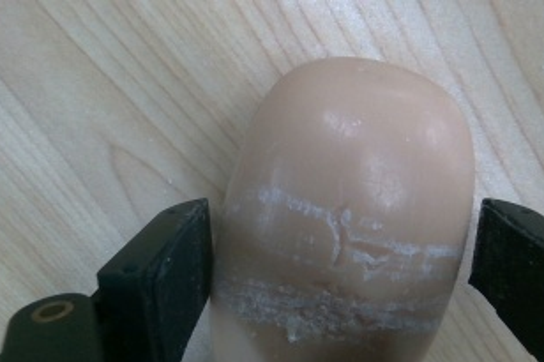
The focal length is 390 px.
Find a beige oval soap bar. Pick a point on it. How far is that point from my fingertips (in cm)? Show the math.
Where the fingertips would meet: at (353, 234), depth: about 11.2 cm
Beige oval soap bar: at (347, 203), depth: about 7.2 cm
Forward = object depth - fingertip depth = 7.2 - 11.2 = -4.0 cm
Right of the fingertips: about -0.4 cm
Down from the fingertips: about -0.8 cm
Total distance = sqrt(forward^2 + right^2 + down^2) = sqrt((-4.0)^2 + (-0.4)^2 + (-0.8)^2) = 4.1 cm
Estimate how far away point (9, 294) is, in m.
0.11
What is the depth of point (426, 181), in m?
0.07
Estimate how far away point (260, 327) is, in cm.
8.0
